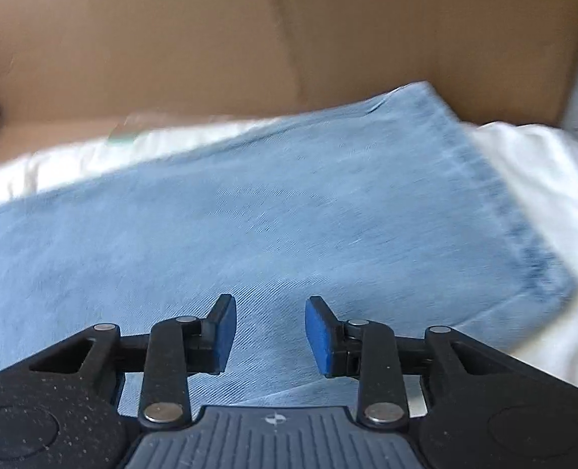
* **the hem at column 514, row 226 distance to camera:** 0.189 m
* **distance camera to the spot at pixel column 558, row 351:** 0.147 m
* **camera range to the spot at pixel column 12, row 294:** 0.225 m
* **the spot at pixel column 64, row 225/the spot at pixel column 184, row 403 closer to camera:** The spot at pixel column 184, row 403
* **the spot at pixel column 432, row 226 camera range:** 0.204 m
* **the spot at pixel column 130, row 85 range from camera:** 0.355 m
